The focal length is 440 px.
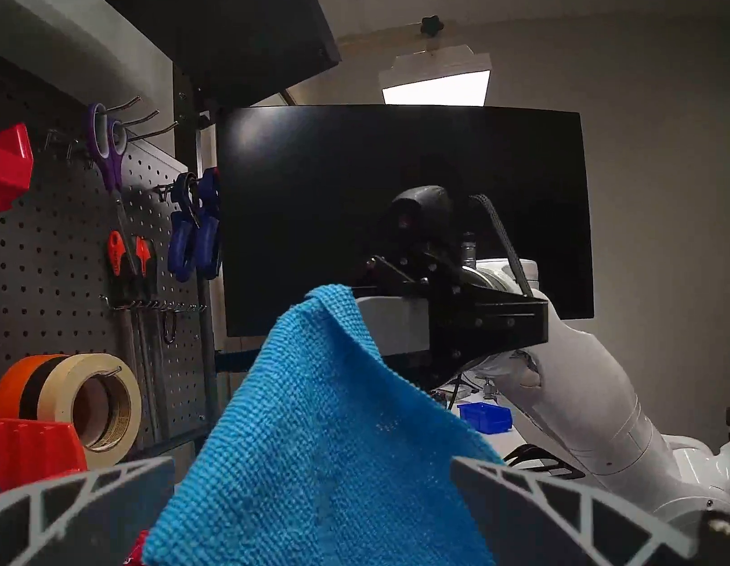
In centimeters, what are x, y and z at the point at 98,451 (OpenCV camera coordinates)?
(-25.6, 15.9, 37.1)

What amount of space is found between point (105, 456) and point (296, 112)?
21.86 inches

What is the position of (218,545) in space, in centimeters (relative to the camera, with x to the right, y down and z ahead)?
(-3.6, 6.6, 9.8)

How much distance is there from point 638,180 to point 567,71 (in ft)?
2.42

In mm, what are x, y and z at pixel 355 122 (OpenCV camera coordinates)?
(-11, -251, 704)

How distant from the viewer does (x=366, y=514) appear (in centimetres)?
13.9

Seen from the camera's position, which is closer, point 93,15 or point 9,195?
point 9,195

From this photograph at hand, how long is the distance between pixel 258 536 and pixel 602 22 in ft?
10.80

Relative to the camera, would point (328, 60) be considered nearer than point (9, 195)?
No

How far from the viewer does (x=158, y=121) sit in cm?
90.7

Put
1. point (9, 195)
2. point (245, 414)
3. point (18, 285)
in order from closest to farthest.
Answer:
point (245, 414) → point (9, 195) → point (18, 285)

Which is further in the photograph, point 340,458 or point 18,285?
point 18,285

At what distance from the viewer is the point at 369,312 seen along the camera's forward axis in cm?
18.2

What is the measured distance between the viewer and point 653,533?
0.209ft

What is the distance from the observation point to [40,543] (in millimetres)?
55

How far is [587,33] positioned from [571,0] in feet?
0.70

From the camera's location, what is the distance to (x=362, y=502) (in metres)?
0.14

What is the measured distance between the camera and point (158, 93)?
945 mm

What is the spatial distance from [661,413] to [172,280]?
2.59 metres

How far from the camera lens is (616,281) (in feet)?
7.85

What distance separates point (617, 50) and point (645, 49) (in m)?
0.18

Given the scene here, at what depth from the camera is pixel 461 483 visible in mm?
102

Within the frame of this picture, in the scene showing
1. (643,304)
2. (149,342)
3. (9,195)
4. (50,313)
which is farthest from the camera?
(643,304)
